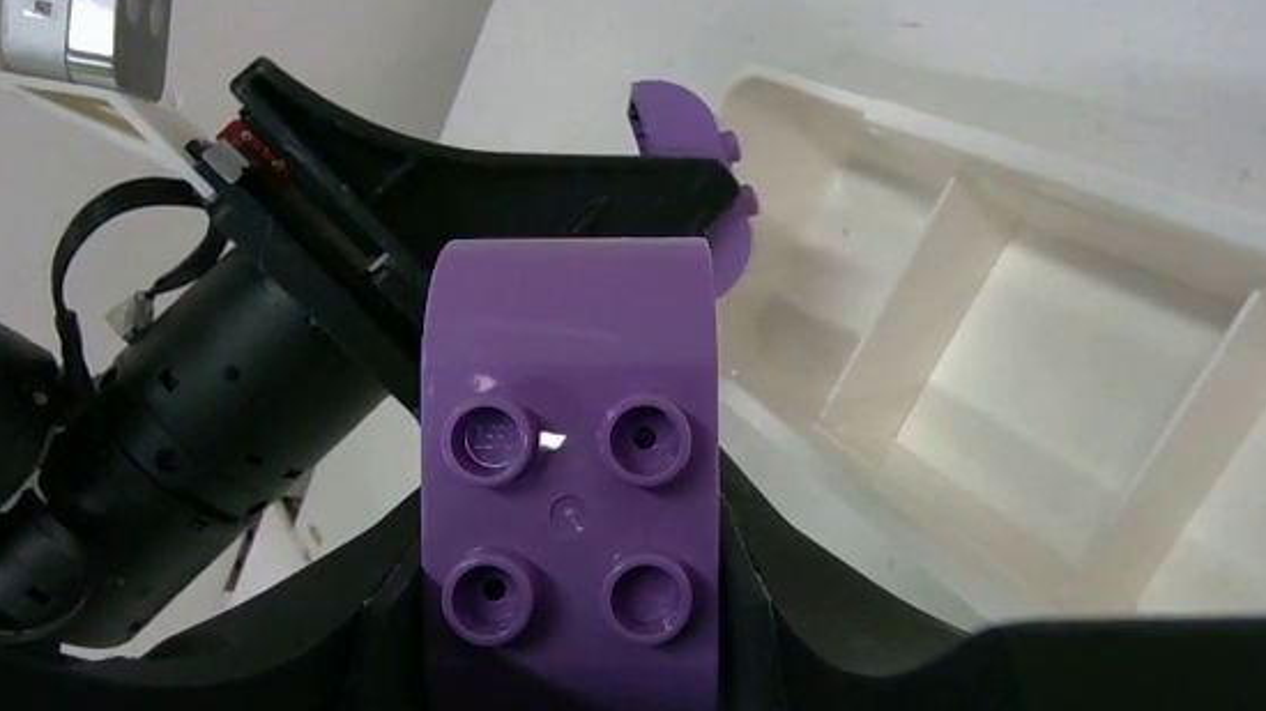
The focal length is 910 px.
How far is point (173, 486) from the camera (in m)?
0.218
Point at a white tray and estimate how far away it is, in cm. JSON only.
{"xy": [1059, 378], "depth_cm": 25.5}
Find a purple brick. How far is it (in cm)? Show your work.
Position in the image: (567, 348)
Edges: (424, 496), (716, 493)
Apparent span = √((716 - 424)² + (496 - 493)²) = 292 px
True span ≈ 3.3 cm
Distance = focal length × true span / apparent span = 910 × 3.3 / 292 = 10.3 cm
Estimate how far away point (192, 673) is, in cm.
5.7
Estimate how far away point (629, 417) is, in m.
0.102
